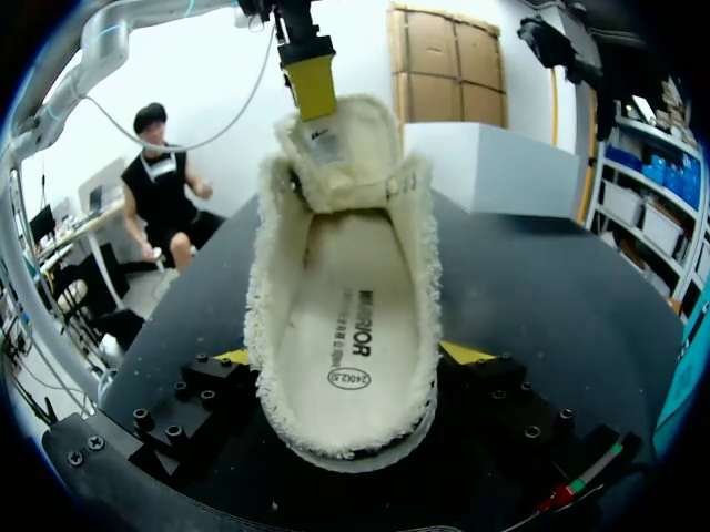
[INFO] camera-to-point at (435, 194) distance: 420 mm
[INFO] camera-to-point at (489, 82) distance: 1029 mm
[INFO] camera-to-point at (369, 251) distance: 147 mm
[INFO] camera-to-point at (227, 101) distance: 1100 mm
